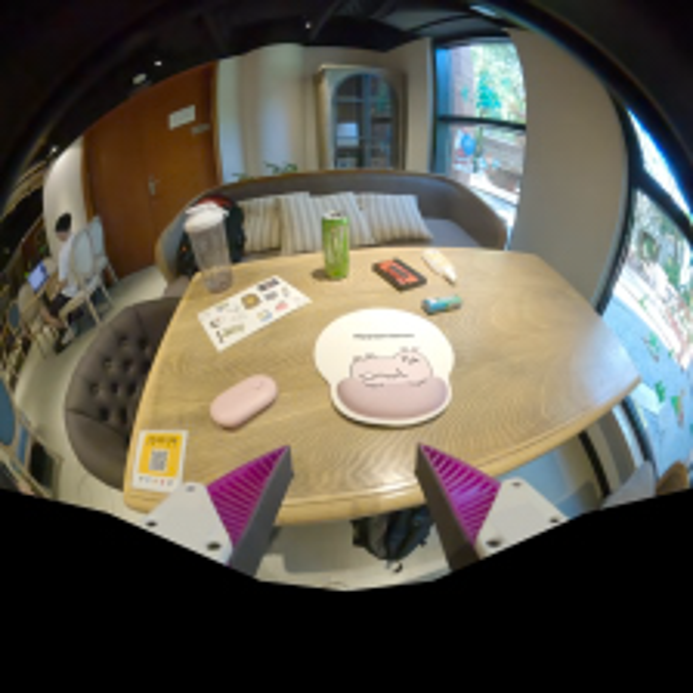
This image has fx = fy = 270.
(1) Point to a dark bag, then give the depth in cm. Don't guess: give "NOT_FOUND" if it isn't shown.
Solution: (394,533), 63 centimetres
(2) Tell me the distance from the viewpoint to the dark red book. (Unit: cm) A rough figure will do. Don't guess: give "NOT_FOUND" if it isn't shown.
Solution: about 60 centimetres
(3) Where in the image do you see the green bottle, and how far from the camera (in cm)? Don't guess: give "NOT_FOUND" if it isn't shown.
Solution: (335,245), 55 centimetres
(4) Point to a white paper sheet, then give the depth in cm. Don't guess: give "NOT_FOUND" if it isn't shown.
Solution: (249,310), 53 centimetres
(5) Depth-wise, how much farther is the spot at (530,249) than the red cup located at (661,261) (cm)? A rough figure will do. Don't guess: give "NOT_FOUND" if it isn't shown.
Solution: NOT_FOUND
